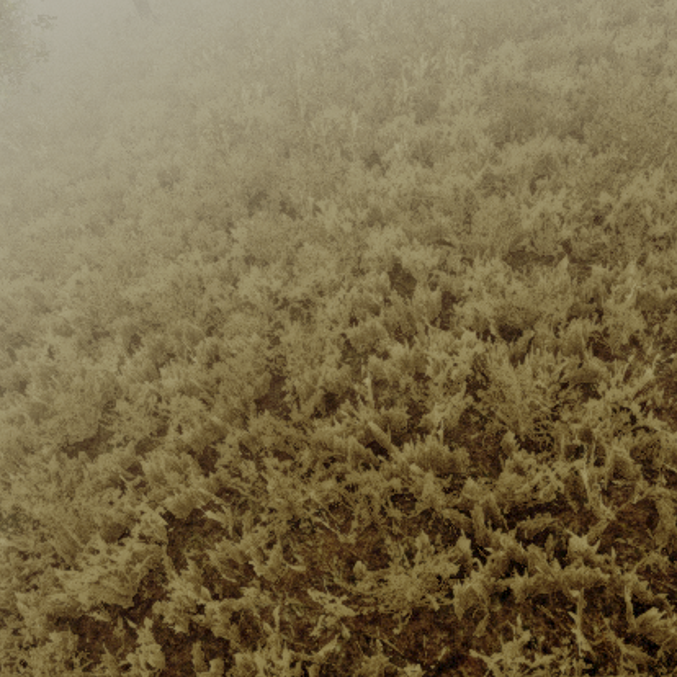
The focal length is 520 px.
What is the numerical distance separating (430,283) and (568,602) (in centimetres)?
304

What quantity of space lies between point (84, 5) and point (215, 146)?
18971mm

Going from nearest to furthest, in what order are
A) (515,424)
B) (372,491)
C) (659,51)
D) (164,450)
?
(372,491), (515,424), (164,450), (659,51)

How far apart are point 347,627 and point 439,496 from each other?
3.44 feet

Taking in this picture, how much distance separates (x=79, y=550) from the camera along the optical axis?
13.4 feet

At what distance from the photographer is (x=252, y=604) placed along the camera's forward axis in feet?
11.4

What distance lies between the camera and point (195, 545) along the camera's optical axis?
4.05 metres

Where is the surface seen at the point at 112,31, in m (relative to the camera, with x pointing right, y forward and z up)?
(-6.78, 14.72, 9.13)

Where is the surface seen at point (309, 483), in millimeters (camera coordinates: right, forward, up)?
(-245, 4024, -1106)

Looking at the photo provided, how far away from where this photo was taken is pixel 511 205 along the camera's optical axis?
216 inches

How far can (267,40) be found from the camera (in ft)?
36.8

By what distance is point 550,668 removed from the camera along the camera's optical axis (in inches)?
124

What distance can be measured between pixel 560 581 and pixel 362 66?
772cm

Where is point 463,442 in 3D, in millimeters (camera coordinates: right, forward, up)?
(930, 4199, -797)

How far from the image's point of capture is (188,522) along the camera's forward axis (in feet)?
13.8

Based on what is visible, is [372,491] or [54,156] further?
[54,156]

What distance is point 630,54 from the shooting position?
700 cm

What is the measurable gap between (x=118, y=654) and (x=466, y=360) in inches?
133

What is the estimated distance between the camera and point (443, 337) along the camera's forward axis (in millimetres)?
4447

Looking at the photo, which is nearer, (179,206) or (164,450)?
(164,450)

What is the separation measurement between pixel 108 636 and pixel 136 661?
2.46 feet

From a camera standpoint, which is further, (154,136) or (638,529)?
(154,136)

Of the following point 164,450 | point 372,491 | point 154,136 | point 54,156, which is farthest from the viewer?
point 54,156
